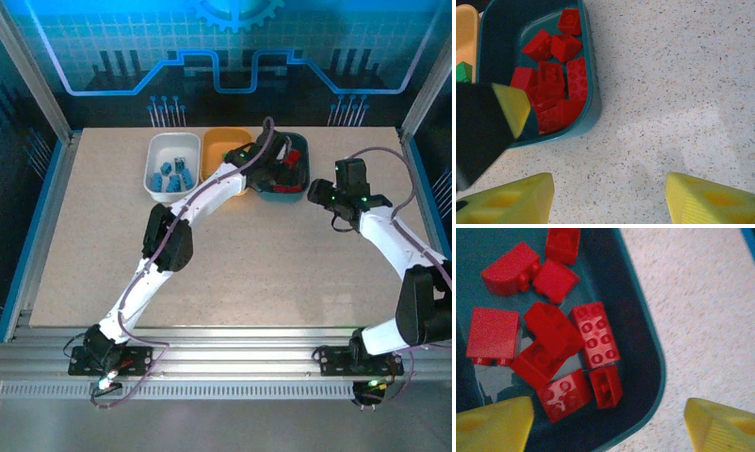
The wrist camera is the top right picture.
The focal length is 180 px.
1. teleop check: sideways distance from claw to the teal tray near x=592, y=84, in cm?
The arm's lateral step to align the jaws with the teal tray near x=592, y=84 is 1.6 centimeters to the left.
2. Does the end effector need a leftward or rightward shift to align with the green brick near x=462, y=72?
To grasp the green brick near x=462, y=72, the jaws have to slide left.
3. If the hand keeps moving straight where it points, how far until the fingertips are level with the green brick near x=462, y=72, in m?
Projected onto the approach axis, the distance from the fingertips to the green brick near x=462, y=72 comes to 0.238 meters.
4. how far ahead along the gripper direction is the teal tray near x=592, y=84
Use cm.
Ignoring sideways offset, the teal tray near x=592, y=84 is ahead of the fingertips along the gripper's pointing direction by 11.4 centimeters.
